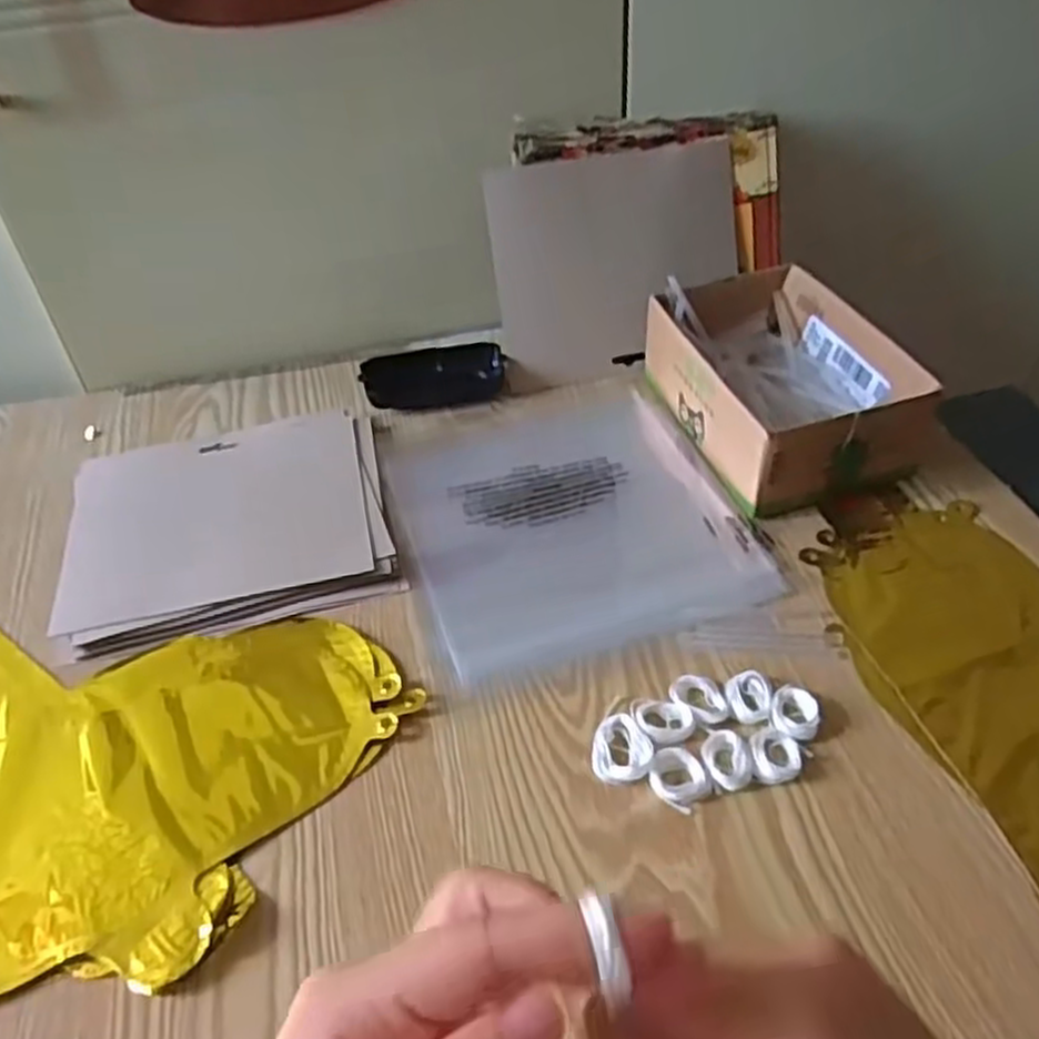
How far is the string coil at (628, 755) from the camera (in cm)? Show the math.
Edge pixels: (622, 711), (622, 783)
Actual size ≈ 3.6 cm
Size in the image = 783 − 711 = 72 px
Focal length ≈ 870 px
Distance = focal length × actual size ÷ size in the image = 870 × 3.6 ÷ 72 = 43.5 cm
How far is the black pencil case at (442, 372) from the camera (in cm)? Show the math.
Edge pixels: (358, 378), (506, 361)
Actual size ≈ 11.9 cm
Size in the image = √((506 − 358)² + (378 − 361)²) = 149 px
Distance = focal length × actual size ÷ size in the image = 870 × 11.9 ÷ 149 = 69.5 cm
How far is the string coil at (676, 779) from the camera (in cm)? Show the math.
Edge pixels: (657, 750), (697, 802)
Actual size ≈ 3.2 cm
Size in the image = √((697 − 657)² + (802 − 750)²) = 66 px
Distance = focal length × actual size ÷ size in the image = 870 × 3.2 ÷ 66 = 42.2 cm
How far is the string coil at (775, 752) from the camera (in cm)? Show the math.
Edge pixels: (768, 725), (769, 785)
Actual size ≈ 3.0 cm
Size in the image = √((769 − 768)² + (785 − 725)²) = 60 px
Distance = focal length × actual size ÷ size in the image = 870 × 3.0 ÷ 60 = 43.5 cm
